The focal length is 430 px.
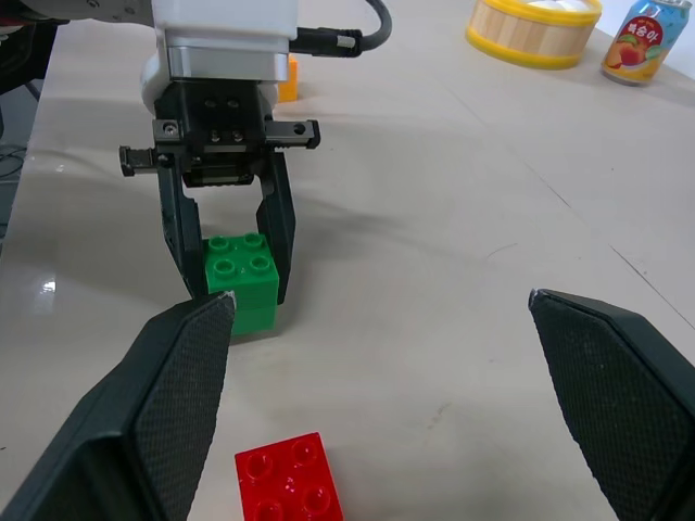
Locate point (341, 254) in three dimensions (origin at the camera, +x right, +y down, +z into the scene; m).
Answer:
(-0.001, -0.003, 0.258)

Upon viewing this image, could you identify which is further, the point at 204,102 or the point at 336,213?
the point at 336,213

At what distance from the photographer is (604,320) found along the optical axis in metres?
0.077

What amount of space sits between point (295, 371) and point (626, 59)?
60.5 cm

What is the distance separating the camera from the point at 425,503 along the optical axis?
0.539 ft

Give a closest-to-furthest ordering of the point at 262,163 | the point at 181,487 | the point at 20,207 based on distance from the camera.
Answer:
the point at 181,487 → the point at 262,163 → the point at 20,207

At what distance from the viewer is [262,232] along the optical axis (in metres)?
0.216

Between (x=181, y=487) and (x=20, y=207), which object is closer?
(x=181, y=487)

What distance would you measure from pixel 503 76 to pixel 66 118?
466 millimetres

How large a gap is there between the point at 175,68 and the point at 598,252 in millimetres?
282

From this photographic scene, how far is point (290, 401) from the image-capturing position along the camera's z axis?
192 millimetres

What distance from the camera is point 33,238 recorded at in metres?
0.245

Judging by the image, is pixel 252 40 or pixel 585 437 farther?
pixel 252 40

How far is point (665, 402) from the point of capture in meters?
0.061

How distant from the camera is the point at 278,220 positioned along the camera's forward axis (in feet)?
0.660

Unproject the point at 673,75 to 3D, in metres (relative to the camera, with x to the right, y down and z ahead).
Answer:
(0.459, -0.255, 0.590)

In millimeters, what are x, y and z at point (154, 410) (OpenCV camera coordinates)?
(-27, 21, 60)

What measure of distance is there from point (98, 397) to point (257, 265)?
0.133 meters

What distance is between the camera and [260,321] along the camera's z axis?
203 millimetres

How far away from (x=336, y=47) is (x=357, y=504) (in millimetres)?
203

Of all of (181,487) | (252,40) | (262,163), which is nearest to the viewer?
(181,487)

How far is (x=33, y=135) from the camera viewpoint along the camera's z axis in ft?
1.034
